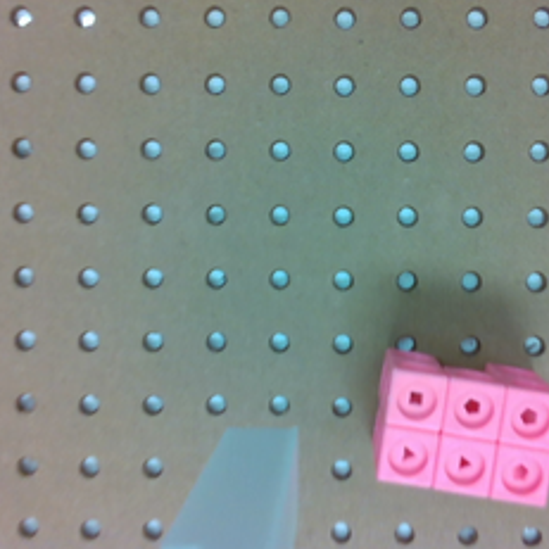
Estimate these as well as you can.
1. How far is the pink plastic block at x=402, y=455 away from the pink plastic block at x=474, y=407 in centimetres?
Around 2.9cm.
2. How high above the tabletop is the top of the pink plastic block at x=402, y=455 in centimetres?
Around 3.9cm.
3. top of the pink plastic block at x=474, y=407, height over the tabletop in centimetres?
Around 3.9cm.
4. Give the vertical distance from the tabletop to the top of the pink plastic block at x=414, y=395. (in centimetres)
Around 3.9cm.
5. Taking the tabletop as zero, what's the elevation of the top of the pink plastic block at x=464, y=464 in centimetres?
Around 3.8cm.
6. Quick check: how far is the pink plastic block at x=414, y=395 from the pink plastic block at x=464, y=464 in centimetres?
Around 2.8cm.
